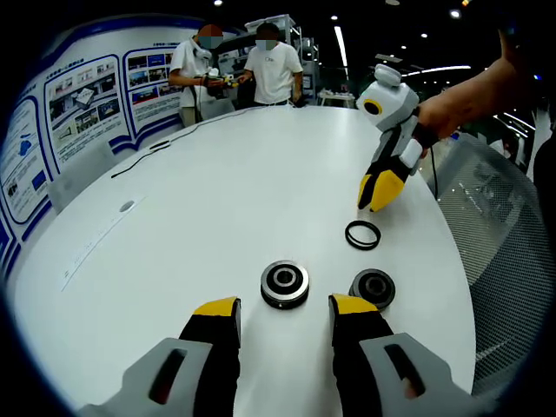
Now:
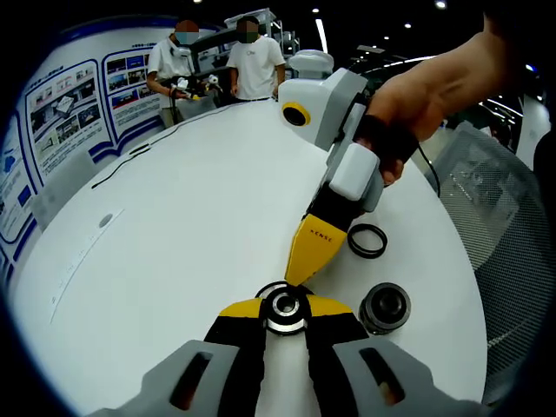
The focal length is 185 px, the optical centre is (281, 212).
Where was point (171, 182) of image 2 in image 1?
[192, 175]
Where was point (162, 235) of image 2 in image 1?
[183, 220]
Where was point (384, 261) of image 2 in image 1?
[377, 253]
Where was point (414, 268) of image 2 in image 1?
[405, 262]
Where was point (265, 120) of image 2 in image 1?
[282, 124]
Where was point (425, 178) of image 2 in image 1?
[426, 184]
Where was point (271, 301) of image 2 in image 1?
[272, 274]
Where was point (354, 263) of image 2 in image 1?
[349, 253]
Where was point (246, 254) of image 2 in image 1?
[255, 238]
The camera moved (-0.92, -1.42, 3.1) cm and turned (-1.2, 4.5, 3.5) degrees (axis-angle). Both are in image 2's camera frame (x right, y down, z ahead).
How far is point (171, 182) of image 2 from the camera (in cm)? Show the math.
Match in image 1: (192, 175)
Lens distortion: too large to triangulate
Depth by eye ≈ 31.9 cm
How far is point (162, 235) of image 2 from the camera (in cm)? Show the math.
Match in image 1: (183, 220)
Lens distortion: too large to triangulate
Depth by eye ≈ 20.6 cm
